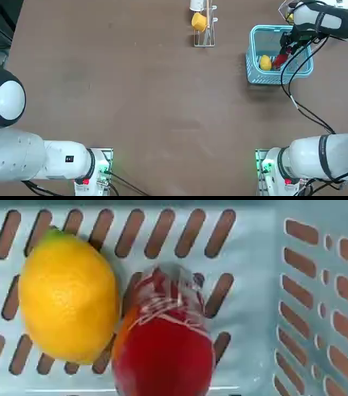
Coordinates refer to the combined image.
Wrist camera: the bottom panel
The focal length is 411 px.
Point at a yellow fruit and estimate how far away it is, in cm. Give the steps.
Location: (68, 295)
Edges: (48, 354), (89, 243)
Apparent size = √((89 − 48)² + (354 − 243)²) = 118 px
Actual size ≈ 7.6 cm
Depth = focal length × actual size ÷ apparent size = 411 × 7.6 ÷ 118 = 26.5 cm
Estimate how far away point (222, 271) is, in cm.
30.3
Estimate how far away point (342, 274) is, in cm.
20.4
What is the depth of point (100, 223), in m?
0.292
